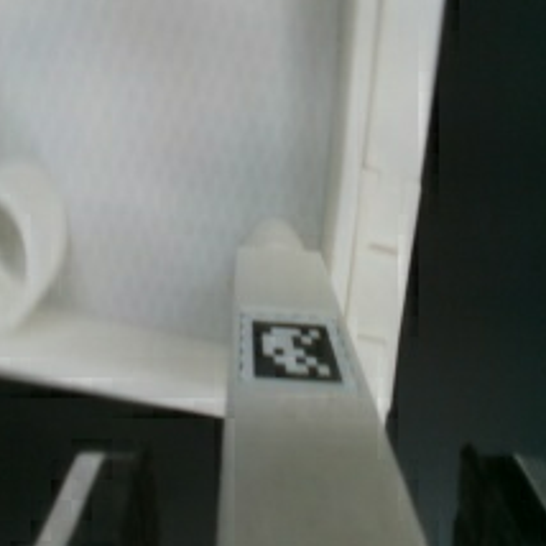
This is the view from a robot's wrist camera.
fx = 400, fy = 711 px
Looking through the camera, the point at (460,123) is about 0.170 m away.
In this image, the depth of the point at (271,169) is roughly 0.168 m.
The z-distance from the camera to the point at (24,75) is 0.158 m.
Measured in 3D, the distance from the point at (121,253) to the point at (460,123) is 0.147 m.
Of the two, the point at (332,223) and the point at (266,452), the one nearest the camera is the point at (266,452).
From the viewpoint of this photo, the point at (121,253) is 0.171 m away.
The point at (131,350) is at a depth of 0.163 m.
